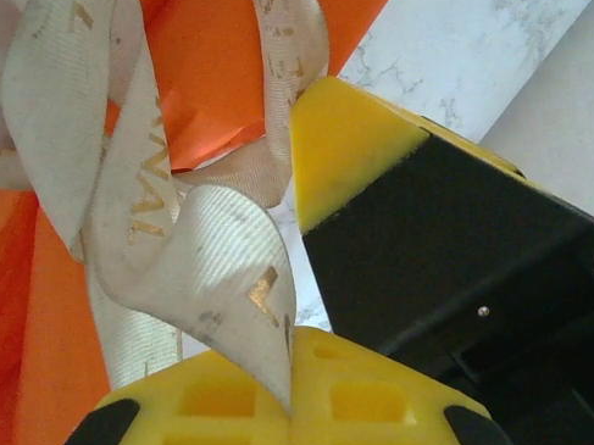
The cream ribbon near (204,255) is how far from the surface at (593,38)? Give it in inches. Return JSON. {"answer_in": 26.1}
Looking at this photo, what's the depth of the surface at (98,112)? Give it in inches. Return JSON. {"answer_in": 3.8}
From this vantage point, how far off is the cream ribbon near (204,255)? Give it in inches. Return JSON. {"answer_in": 2.9}
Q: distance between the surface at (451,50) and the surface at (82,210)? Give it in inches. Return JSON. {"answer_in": 13.1}
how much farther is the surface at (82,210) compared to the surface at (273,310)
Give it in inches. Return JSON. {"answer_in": 0.8}
